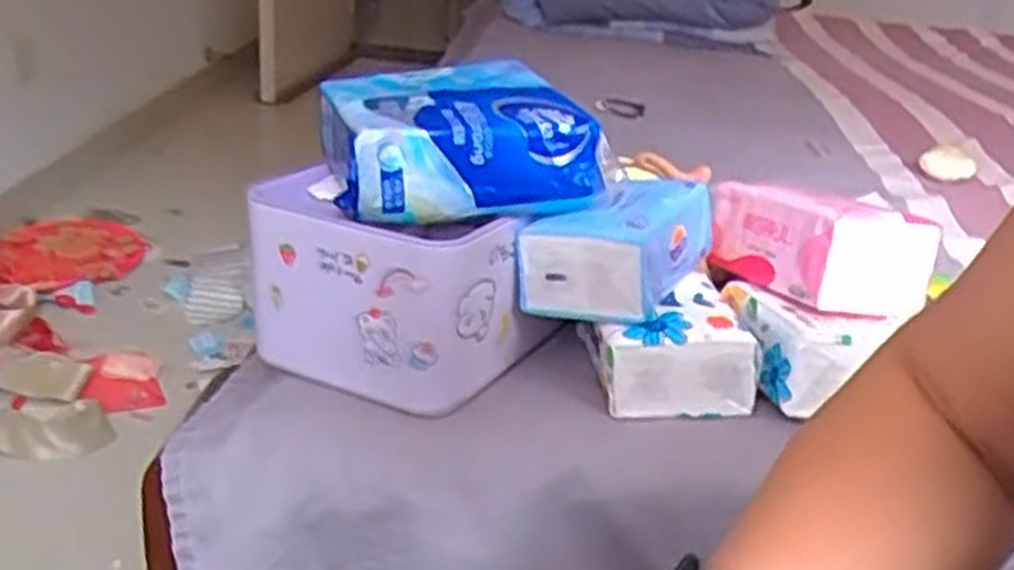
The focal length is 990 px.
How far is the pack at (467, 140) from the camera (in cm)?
65.1
